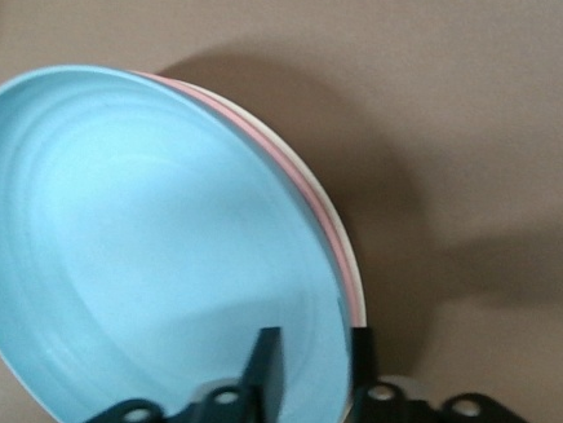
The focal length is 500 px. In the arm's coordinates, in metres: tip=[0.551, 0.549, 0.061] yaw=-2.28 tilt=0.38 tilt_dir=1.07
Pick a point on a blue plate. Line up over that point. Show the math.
Blue plate: pixel (127, 245)
Where the gripper would land: (368, 287)
Error right in the image ≈ -0.104 m
Error up in the image ≈ 0.016 m
Image right, in the arm's axes = (cos(yaw), sin(yaw)) = (cos(-2.28), sin(-2.28)) = (-0.651, -0.759)
Image up, in the arm's axes = (-sin(yaw), cos(yaw)) = (0.759, -0.651)
Move = error right × image right + error up × image up = -0.104 × (-0.651, -0.759) + 0.016 × (0.759, -0.651) = (0.080, 0.069) m
New position = tip + move = (0.551, 0.549) + (0.080, 0.069) = (0.631, 0.618) m
Length of the move = √(0.080² + 0.069²) = 0.106 m
Lined up to begin with (within 0.02 m)? 0.106 ≥ 0.02, so no
